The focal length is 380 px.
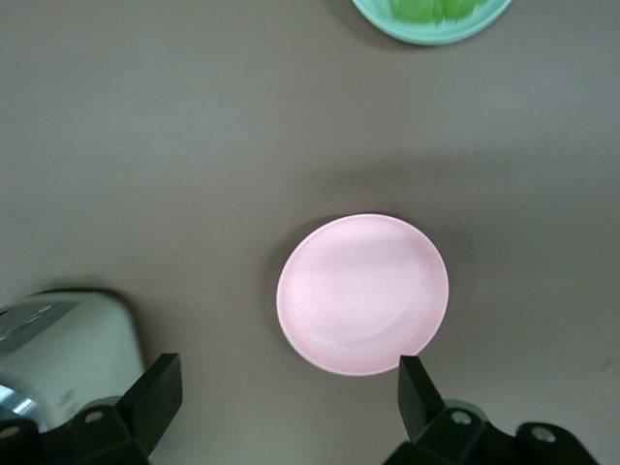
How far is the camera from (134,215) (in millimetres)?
420

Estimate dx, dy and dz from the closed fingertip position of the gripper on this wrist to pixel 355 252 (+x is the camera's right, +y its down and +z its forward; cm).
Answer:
(5.9, -4.4, 27.6)

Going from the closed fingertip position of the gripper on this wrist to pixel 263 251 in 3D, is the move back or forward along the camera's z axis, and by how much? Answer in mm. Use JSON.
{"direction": "forward", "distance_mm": 276}

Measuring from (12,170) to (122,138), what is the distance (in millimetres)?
125

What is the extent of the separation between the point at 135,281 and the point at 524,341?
0.495 m

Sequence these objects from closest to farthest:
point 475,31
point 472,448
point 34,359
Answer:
point 472,448 < point 34,359 < point 475,31

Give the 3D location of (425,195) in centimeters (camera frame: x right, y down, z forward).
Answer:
(13.0, -4.8, 43.4)

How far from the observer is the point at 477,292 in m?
0.467

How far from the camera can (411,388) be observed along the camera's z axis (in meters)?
0.129

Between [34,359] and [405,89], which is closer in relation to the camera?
[34,359]

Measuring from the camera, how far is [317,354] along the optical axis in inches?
18.05

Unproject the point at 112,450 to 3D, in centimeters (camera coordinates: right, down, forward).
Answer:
(-4.6, 4.9, 8.5)

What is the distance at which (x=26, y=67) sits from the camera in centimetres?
37.7

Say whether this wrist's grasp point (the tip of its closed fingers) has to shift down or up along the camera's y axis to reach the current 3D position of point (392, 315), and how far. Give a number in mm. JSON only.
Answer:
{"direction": "down", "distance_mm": 35}

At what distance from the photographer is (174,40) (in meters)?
0.379

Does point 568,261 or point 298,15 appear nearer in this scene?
point 298,15

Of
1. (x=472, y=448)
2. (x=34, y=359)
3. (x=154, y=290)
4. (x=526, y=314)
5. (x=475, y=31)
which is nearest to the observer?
(x=472, y=448)

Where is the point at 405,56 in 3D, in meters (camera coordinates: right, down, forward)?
(0.098, -0.191, 0.395)

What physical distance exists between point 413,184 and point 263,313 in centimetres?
23.4

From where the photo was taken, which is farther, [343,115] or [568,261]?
[568,261]

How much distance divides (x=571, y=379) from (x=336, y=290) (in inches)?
13.83

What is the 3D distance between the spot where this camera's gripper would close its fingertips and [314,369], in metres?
0.337

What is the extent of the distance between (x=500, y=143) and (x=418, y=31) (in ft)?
0.504

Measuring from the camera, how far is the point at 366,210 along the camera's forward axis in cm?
43.5

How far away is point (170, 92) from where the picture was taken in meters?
0.391

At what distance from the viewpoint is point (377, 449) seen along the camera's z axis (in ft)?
1.697

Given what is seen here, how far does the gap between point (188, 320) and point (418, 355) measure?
0.969ft
